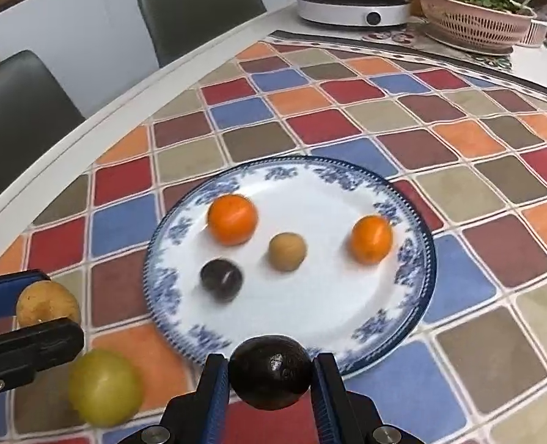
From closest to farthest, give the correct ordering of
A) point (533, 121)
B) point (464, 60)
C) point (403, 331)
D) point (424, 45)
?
point (403, 331) → point (533, 121) → point (464, 60) → point (424, 45)

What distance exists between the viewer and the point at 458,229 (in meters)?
0.29

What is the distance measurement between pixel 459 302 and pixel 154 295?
219 millimetres

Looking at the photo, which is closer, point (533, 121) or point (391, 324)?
point (391, 324)

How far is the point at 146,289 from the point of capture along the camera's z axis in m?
0.26

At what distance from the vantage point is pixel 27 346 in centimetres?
9.9

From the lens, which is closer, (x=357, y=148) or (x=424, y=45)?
(x=357, y=148)

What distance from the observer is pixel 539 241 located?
0.27 m

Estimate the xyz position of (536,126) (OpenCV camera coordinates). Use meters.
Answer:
(0.351, -0.140, 0.407)

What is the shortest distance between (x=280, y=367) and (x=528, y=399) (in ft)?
0.63

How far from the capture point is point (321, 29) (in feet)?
2.29

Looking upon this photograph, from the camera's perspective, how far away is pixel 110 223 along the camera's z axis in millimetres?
336

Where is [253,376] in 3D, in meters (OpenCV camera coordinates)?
(-0.006, 0.045, 0.104)

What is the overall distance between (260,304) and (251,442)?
9.5 centimetres

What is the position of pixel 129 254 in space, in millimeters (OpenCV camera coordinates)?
(-122, 26, 305)

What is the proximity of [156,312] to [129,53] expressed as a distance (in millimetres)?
1099

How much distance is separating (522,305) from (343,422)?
0.763ft

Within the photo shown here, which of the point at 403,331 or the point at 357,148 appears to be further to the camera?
the point at 357,148

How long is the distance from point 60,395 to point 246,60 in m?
0.56

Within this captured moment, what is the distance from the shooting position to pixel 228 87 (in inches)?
20.44

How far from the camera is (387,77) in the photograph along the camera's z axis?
0.51 meters

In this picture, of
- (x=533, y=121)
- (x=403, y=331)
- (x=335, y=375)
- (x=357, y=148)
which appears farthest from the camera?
(x=533, y=121)

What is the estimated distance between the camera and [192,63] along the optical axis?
2.033ft
